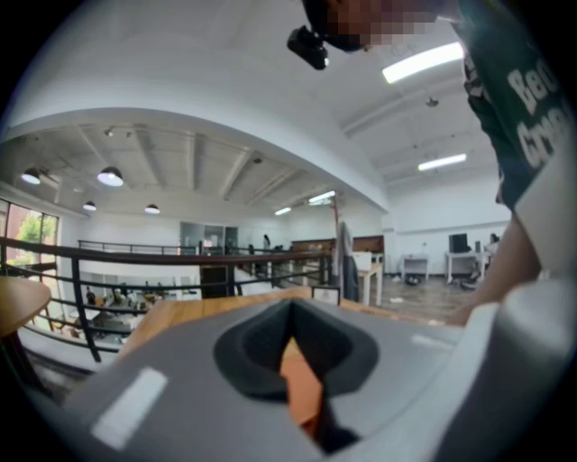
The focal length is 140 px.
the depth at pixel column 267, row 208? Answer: The camera is 6.553 m from pixel column 267, row 208.
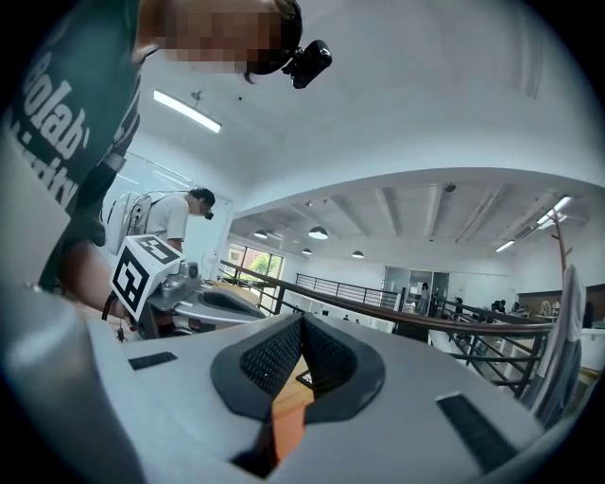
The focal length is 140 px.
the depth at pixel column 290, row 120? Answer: The camera is 2.138 m from pixel column 290, row 120.
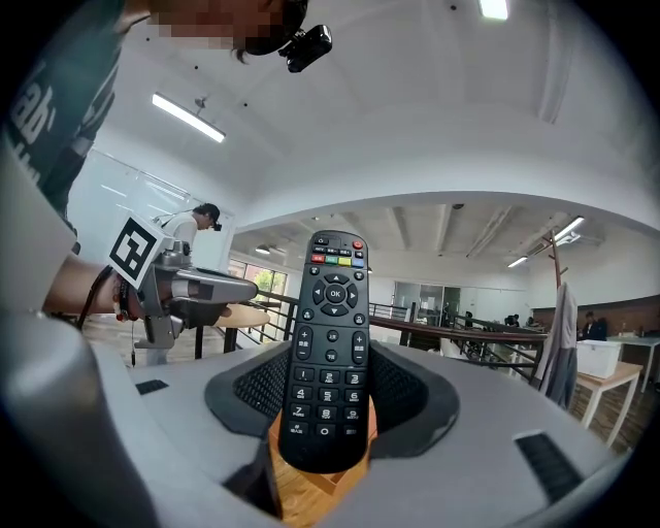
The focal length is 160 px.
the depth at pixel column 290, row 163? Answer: The camera is 2.561 m from pixel column 290, row 163.
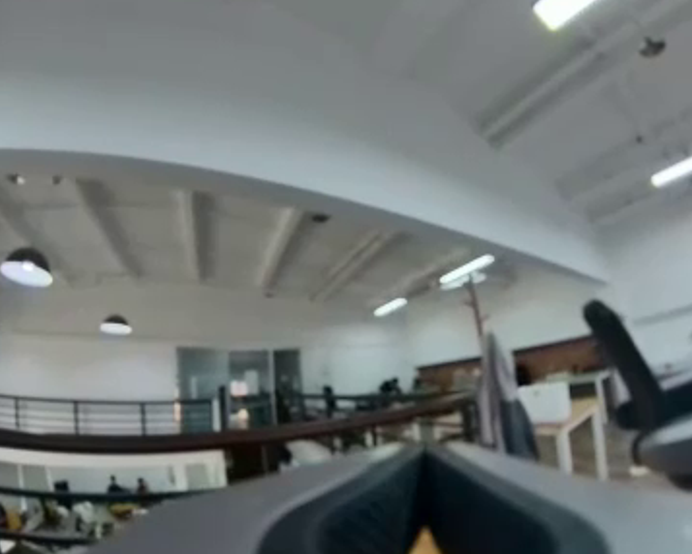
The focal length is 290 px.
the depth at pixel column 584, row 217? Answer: The camera is 3.414 m from pixel column 584, row 217.
